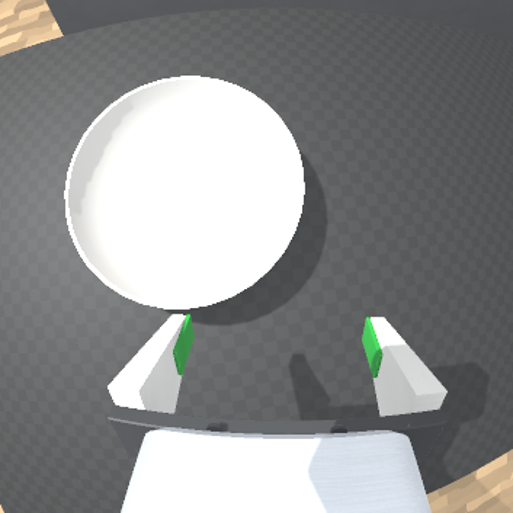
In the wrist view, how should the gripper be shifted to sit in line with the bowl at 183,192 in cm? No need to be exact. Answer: 8 cm left / 2 cm up
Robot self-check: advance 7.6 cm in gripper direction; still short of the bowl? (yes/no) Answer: yes
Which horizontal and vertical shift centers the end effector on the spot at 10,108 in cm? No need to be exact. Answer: 30 cm left / 12 cm up
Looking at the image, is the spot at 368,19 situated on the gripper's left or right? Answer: right
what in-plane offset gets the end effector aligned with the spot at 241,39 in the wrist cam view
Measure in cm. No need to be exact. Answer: 4 cm left / 16 cm up
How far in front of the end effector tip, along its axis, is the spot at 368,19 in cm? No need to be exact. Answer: 33 cm
